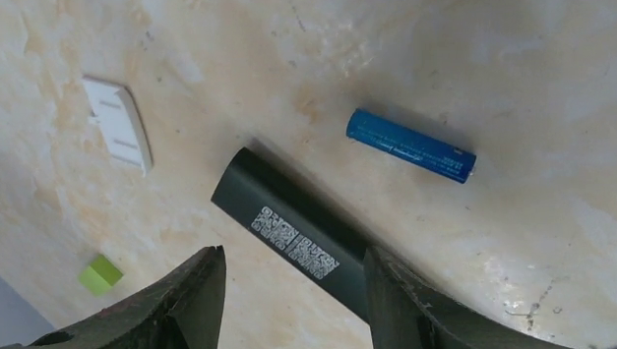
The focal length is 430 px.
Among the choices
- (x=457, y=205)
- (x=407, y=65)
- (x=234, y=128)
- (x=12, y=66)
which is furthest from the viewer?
(x=12, y=66)

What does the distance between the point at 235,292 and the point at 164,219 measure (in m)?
0.064

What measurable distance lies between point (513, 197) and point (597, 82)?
44 mm

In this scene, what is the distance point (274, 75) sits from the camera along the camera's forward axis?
0.521 ft

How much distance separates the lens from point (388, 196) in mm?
166

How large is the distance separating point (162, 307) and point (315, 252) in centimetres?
10.1

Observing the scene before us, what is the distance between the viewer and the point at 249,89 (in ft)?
0.552

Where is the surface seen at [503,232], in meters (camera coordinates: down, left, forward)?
(0.021, -0.069, 0.151)

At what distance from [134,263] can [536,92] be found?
11.55 inches

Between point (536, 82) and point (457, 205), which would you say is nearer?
point (536, 82)

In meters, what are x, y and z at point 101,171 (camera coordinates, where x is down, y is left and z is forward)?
(-0.002, 0.127, 0.260)

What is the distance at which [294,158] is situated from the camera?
0.584 ft

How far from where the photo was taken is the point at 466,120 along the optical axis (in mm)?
134

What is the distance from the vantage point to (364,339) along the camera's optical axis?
9.13 inches

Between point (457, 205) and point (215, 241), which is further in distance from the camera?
point (215, 241)

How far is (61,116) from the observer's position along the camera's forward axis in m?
0.244

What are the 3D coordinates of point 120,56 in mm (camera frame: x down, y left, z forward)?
(-53, 84, 192)

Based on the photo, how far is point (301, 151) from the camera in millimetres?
174

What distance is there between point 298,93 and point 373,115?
3.1 centimetres

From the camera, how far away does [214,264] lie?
12.6cm

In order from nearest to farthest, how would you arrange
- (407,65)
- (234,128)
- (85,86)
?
(407,65), (234,128), (85,86)

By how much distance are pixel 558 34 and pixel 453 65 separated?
0.090 feet
